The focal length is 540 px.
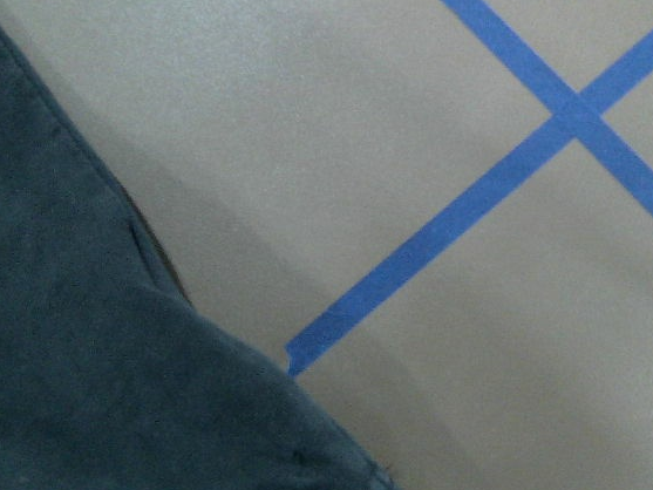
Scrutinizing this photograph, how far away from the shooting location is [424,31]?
18.5 centimetres

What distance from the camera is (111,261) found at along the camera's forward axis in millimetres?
181

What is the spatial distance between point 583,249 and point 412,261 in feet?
0.175

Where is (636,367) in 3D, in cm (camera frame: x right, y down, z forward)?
(9.4, 3.7, 16.3)

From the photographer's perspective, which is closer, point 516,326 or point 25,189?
point 516,326

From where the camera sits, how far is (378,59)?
18.5cm

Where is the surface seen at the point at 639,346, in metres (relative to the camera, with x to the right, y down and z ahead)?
(0.095, 0.031, 0.164)

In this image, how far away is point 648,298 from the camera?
16.5 centimetres

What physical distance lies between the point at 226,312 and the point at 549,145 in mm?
118

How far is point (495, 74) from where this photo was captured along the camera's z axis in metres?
0.180

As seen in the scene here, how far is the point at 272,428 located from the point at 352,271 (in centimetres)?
5.4

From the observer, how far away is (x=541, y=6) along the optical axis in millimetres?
181

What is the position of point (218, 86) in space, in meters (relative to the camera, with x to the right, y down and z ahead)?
(-0.038, -0.056, 0.190)

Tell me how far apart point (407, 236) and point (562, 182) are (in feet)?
0.171

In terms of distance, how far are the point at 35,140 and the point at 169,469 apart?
122 millimetres

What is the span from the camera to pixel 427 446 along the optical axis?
0.548ft

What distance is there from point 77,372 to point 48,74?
0.354 feet

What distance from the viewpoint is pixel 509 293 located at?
170mm

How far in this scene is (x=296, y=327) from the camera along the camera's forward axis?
176 millimetres
